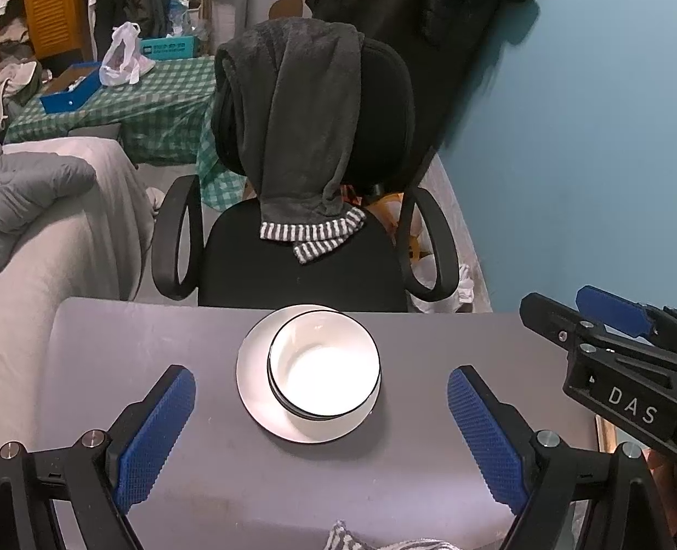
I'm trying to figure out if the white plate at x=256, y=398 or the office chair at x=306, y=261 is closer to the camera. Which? the white plate
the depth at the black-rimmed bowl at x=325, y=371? around 12.9 inches
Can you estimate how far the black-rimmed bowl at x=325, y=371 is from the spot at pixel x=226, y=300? around 17.0 inches
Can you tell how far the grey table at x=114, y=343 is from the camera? around 15.2 inches
